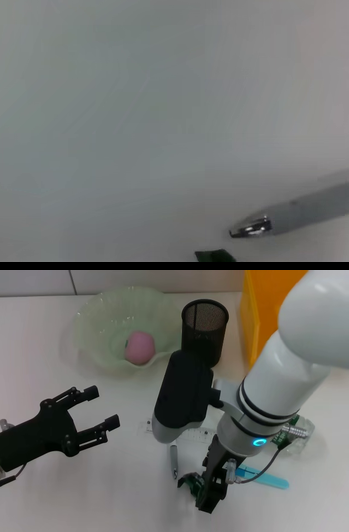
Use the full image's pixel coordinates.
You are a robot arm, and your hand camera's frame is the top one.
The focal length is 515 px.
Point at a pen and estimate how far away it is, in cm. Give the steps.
Pixel: (301, 210)
Endpoints: (294, 199), (303, 226)
Size in the image = √((303 − 294)² + (226 − 199)²) = 28 px
Physical size ≈ 1.1 cm
Depth = focal length × physical size ÷ size in the image = 515 × 1.1 ÷ 28 = 20.2 cm
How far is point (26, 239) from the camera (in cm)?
21.9
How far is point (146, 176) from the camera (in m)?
0.219
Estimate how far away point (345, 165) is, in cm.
21.1
